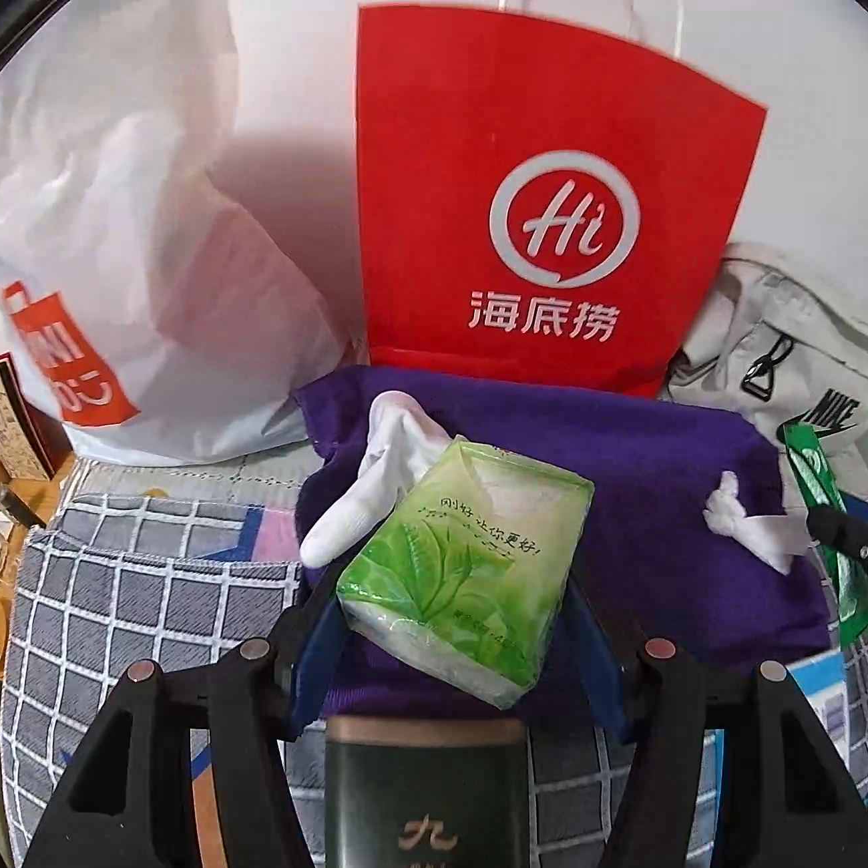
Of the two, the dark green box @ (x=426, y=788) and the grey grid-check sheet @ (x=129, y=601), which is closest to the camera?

Going with the dark green box.

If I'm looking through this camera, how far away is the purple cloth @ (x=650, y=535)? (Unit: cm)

Depth: 25.6 cm.

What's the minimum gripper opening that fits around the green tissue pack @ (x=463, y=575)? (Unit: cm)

Looks like 5.1 cm.

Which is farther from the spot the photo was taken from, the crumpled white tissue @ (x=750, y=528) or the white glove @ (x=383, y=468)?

It would be the crumpled white tissue.

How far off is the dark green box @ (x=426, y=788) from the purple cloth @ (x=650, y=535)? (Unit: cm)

They're about 21.3 cm apart.

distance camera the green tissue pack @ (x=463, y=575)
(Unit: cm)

Close to 9.8 cm.

